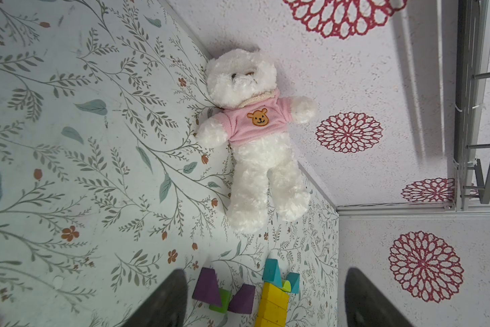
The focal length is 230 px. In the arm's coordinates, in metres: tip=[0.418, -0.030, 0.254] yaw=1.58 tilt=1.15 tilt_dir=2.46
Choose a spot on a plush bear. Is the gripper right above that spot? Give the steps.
Plush bear: pixel (252, 121)
Spot straight below the gripper: (69, 250)
Gap right in the image ≈ 0.193 m
Gap up in the image ≈ 0.187 m
Image right, in the arm's axes = (cos(yaw), sin(yaw)) = (cos(1.58), sin(1.58)) = (-0.009, 1.000)
Image up, in the arm's axes = (-sin(yaw), cos(yaw)) = (-1.000, -0.009)
Move = gap right * image right + gap up * image up = 0.193 * (-0.009, 1.000) + 0.187 * (-1.000, -0.009) = (-0.189, 0.191) m
Target = tip + move = (0.418, -0.030) + (-0.189, 0.191) = (0.229, 0.161) m
Length of the move = sqrt((-0.189)^2 + 0.191^2) = 0.269 m
Lined up (within 0.02 m)? 0.269 >= 0.02, so no
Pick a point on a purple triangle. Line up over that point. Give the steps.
Purple triangle: pixel (241, 305)
Spot straight below the gripper: (69, 250)
Gap right in the image ≈ 0.241 m
Gap up in the image ≈ -0.094 m
Image right, in the arm's axes = (cos(yaw), sin(yaw)) = (cos(1.58), sin(1.58)) = (-0.009, 1.000)
Image up, in the arm's axes = (-sin(yaw), cos(yaw)) = (-1.000, -0.009)
Move = gap right * image right + gap up * image up = 0.241 * (-0.009, 1.000) + (-0.094) * (-1.000, -0.009) = (0.092, 0.242) m
Target = tip + move = (0.418, -0.030) + (0.092, 0.242) = (0.510, 0.212) m
Length of the move = sqrt(0.092^2 + 0.242^2) = 0.259 m
Lined up to begin with (within 0.02 m)? 0.259 >= 0.02, so no
